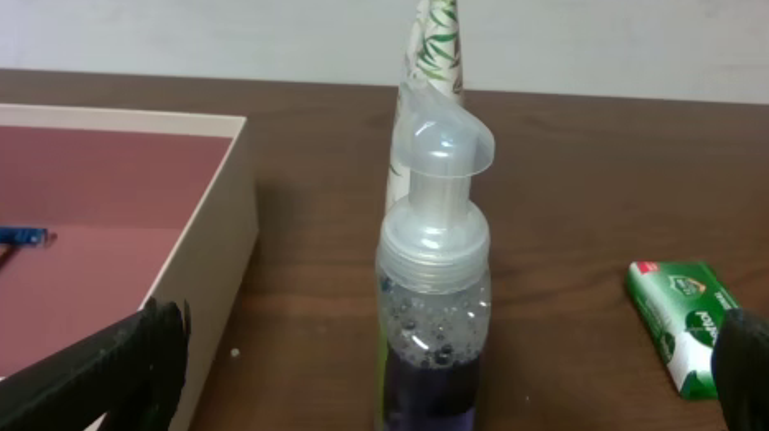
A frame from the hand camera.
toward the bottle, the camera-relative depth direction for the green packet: closer
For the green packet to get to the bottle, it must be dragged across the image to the left.
